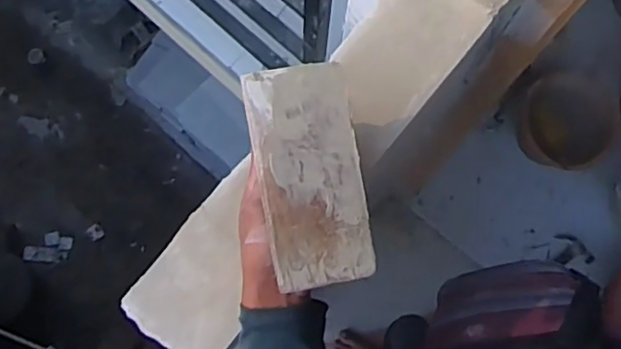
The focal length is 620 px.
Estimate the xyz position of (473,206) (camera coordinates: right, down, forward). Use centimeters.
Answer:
(41.6, 8.2, 158.2)

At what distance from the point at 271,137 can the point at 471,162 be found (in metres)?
1.197

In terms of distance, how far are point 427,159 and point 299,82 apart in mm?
1118

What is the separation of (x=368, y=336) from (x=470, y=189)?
454 millimetres

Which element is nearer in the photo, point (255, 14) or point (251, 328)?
point (251, 328)

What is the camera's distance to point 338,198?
0.497m

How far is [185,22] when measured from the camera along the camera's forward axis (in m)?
1.934

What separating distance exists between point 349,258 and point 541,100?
3.839 ft

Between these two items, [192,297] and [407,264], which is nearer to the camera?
[192,297]

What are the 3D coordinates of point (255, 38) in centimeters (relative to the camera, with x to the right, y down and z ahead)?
(-14.8, -36.1, 164.6)

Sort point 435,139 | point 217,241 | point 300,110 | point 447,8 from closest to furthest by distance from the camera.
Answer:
point 300,110, point 217,241, point 447,8, point 435,139

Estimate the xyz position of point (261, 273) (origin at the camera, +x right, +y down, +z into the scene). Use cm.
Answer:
(-4.0, 8.0, 49.9)

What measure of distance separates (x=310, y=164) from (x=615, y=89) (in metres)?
1.524

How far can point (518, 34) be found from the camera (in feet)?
2.303

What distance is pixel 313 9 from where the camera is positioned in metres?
1.148

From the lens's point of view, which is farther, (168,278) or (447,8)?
(447,8)

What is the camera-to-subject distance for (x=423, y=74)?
60.2 centimetres

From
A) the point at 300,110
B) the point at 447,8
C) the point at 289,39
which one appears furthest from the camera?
the point at 289,39

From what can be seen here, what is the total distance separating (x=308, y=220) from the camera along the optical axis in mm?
491

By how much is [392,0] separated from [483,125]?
1.089 m

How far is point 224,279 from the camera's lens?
1.793 feet

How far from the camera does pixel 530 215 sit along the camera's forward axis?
5.171 feet

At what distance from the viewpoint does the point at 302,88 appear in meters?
0.502
